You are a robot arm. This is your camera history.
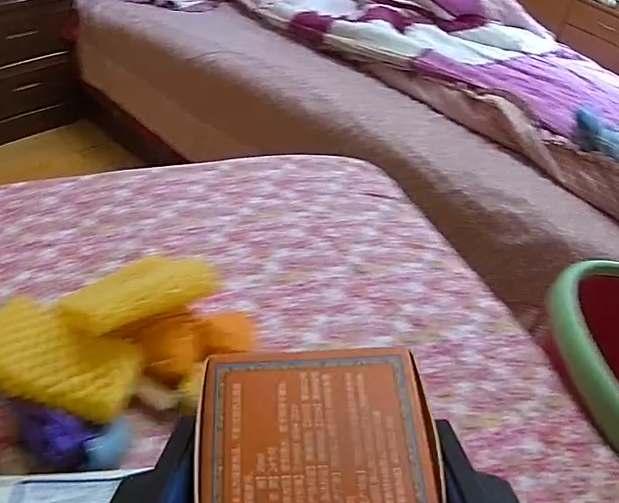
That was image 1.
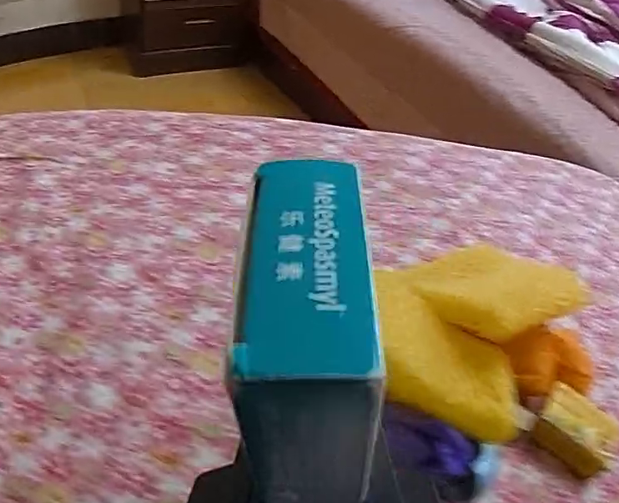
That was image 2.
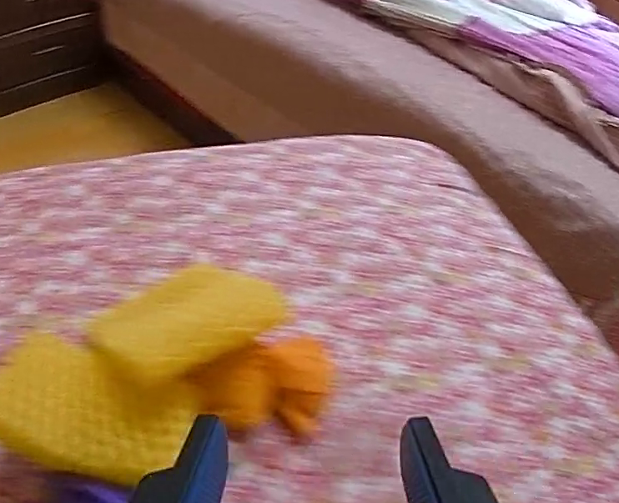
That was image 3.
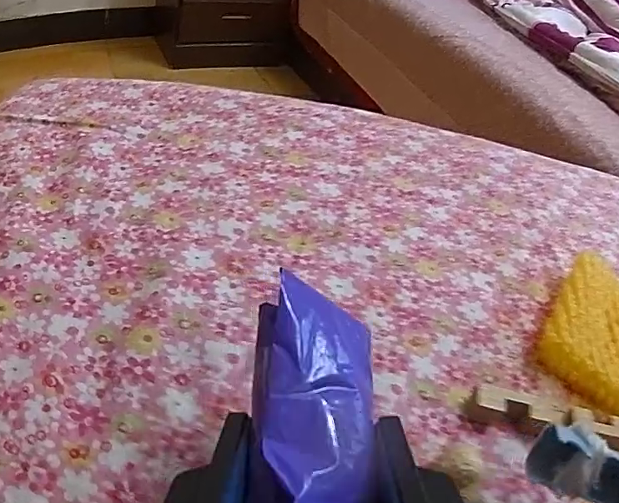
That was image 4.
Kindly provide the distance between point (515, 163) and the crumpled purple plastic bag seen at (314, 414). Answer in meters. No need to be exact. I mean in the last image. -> About 0.29 meters.
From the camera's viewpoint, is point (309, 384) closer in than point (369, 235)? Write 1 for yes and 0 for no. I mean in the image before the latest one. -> 1
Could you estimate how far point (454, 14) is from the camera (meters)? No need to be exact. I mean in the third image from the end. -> Roughly 1.26 meters from the viewpoint.
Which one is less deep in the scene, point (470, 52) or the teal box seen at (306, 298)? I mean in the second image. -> The teal box seen at (306, 298), I think.
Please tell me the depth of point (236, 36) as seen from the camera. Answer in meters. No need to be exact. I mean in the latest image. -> Roughly 1.63 meters from the viewpoint.
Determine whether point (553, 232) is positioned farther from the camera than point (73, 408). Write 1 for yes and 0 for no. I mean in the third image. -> 1
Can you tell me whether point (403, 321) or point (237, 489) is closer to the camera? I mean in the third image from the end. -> Pretty sure it's point (237, 489).
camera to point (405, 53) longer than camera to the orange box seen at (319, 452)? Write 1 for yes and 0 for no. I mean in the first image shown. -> 1
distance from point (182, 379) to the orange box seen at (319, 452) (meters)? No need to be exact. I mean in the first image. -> They're about 0.17 meters apart.
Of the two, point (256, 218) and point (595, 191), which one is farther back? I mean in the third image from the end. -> That's point (595, 191).
